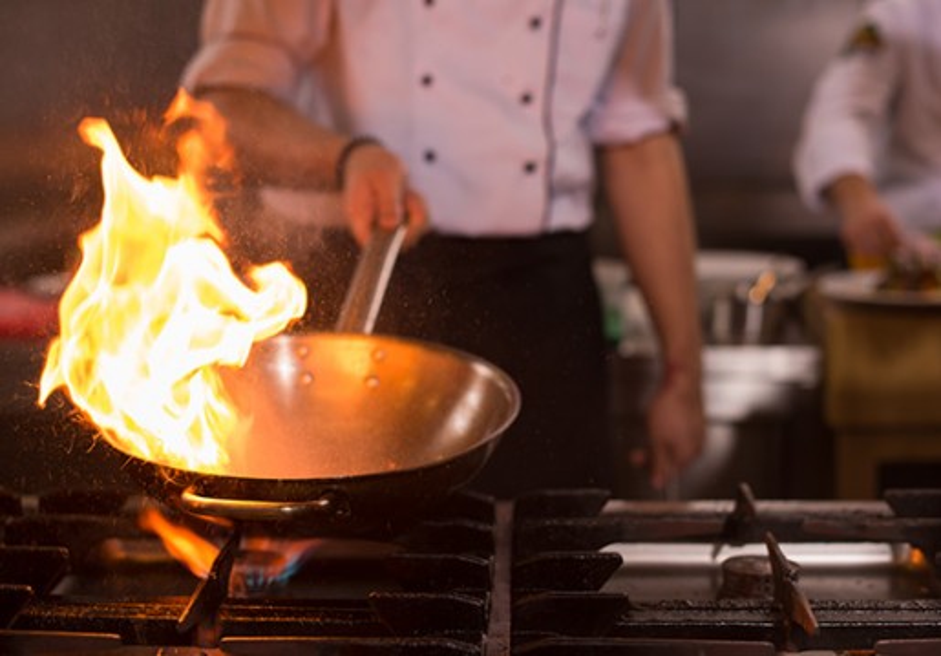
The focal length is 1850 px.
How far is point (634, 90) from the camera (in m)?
1.877
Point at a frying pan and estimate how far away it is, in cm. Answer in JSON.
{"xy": [346, 426], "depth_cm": 149.5}
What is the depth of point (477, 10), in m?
1.758
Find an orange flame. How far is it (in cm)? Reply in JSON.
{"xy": [159, 315], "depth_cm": 150.0}
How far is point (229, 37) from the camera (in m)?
1.677
